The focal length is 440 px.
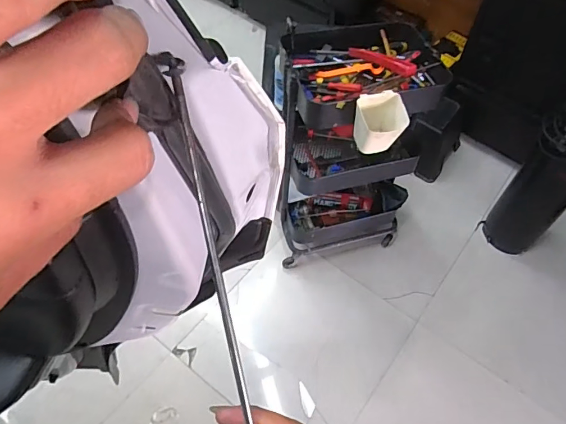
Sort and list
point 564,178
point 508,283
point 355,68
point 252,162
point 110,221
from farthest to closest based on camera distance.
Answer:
point 508,283, point 564,178, point 355,68, point 252,162, point 110,221

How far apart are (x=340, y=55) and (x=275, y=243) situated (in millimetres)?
733

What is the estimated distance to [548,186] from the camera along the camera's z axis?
4.810 feet

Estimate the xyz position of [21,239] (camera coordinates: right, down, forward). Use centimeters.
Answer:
(-7.0, 0.7, 12.4)

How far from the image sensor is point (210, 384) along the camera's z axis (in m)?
1.416

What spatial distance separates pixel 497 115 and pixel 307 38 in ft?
3.680

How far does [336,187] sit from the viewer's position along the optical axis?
1.372 m

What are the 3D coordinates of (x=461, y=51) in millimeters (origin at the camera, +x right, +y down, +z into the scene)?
(819, -735, 1960)

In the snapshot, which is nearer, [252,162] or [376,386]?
[252,162]

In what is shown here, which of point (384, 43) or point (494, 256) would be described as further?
point (494, 256)

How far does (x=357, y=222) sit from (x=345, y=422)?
692 millimetres

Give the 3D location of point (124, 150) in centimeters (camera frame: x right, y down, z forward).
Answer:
(-5.0, -2.0, 14.6)

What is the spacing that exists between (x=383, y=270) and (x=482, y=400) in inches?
22.26

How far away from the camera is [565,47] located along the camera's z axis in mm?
1640

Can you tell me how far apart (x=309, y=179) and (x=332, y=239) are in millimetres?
388

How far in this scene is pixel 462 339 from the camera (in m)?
1.542

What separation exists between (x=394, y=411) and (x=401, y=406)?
0.030 meters

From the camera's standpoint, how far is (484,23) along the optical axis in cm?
183.0

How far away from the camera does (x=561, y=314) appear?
5.171 ft

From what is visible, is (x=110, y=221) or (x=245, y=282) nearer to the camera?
(x=110, y=221)

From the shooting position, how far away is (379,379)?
4.734 feet

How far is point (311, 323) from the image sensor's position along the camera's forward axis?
156.0cm

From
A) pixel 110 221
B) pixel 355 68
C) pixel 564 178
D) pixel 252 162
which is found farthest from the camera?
pixel 564 178
